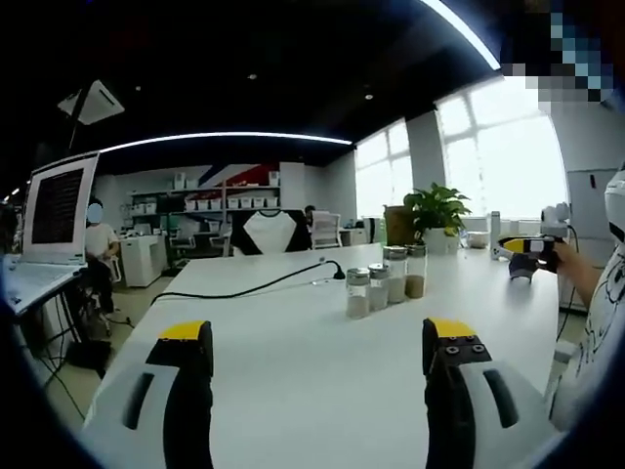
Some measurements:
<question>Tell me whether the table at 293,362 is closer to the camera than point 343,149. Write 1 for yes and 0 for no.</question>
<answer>1</answer>
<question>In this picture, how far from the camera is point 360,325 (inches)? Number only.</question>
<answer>13.0</answer>
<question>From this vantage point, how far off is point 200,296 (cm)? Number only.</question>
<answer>44.2</answer>
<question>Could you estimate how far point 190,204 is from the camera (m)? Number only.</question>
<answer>4.516</answer>
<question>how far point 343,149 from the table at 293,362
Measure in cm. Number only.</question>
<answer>533.1</answer>
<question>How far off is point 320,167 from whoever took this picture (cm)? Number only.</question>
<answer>588.6</answer>
